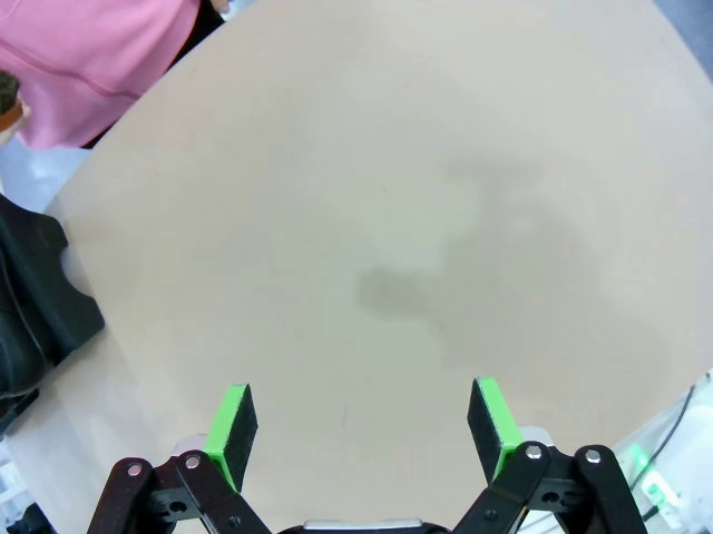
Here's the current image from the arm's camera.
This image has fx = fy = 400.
<question>In this photo, does the point at column 291, row 134 lie less than 18 centimetres from the point the shot was taken from?</question>
<answer>Nope.</answer>
<question>Compute the depth of the point at column 269, row 128 in camera coordinates.</question>
<answer>Approximately 37 centimetres.</answer>
<question>How much distance separates the camera from the point at column 314, row 230?</question>
<answer>Approximately 37 centimetres.</answer>
